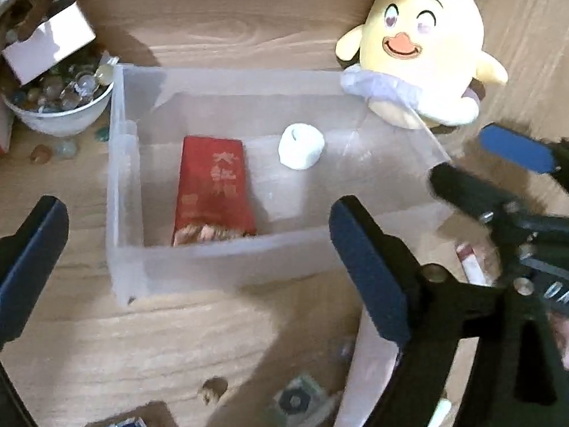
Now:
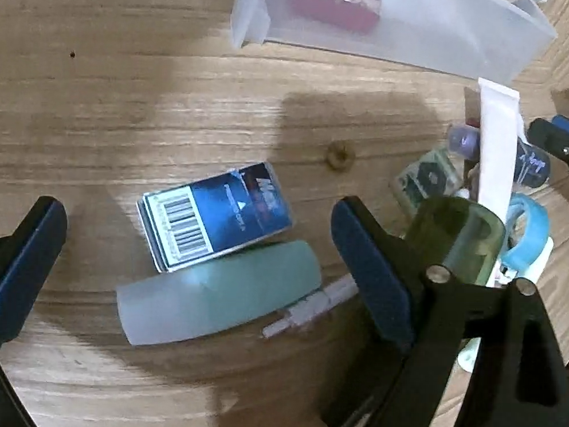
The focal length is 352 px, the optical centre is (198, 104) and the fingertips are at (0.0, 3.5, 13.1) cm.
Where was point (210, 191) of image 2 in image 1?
out of view
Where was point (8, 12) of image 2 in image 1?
out of view
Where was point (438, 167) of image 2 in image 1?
[303, 390]
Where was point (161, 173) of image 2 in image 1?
[74, 415]
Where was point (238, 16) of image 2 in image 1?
[120, 279]
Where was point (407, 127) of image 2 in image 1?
[282, 349]
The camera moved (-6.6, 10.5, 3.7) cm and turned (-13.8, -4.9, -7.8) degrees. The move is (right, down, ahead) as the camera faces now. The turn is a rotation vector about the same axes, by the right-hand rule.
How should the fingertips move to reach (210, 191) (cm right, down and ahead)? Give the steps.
Same point in image 1: out of view, so can't triangulate
Estimated depth ~ 11.9 cm
Right of the camera = (x - centre x) * depth / focal length = (210 - 198) * 11.9 / 352 = 0.4 cm
Down from the camera = (y - centre y) * depth / focal length = (191 - 104) * 11.9 / 352 = 2.9 cm
From the fingertips = (right, down, depth) - fingertips = (0.4, 2.9, 11.9) - (0.0, 3.5, 13.1) = (0.4, -0.6, -1.2) cm
Would closing now pinch that exact spot? yes
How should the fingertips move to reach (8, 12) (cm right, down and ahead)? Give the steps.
Same point in image 1: out of view, so can't triangulate
Estimated depth ~ 18.6 cm
Right of the camera ~ -11.5 cm
Down from the camera ~ -5.5 cm
From the fingertips = (right, down, depth) - fingertips = (-11.5, -5.5, 18.6) - (0.0, 3.5, 13.1) = (-11.5, -9.0, 5.5) cm
Would closing now pinch that exact spot? no
